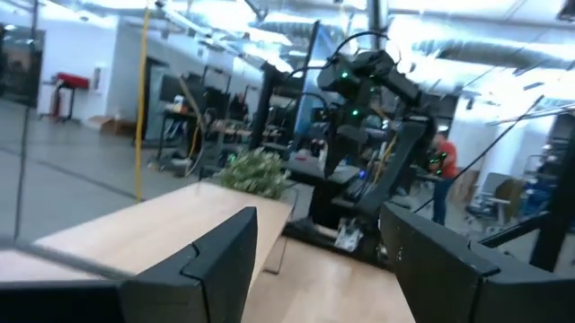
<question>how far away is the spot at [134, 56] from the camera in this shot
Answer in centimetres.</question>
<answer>approx. 565 centimetres</answer>
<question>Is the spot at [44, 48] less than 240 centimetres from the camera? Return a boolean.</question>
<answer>false</answer>
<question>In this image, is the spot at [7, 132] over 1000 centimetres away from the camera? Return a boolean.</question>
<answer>false</answer>
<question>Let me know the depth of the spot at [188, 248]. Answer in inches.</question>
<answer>approx. 3 inches</answer>
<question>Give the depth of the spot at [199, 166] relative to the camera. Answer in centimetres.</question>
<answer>approx. 496 centimetres</answer>
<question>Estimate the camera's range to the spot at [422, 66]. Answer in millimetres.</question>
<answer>approx. 4577 millimetres</answer>
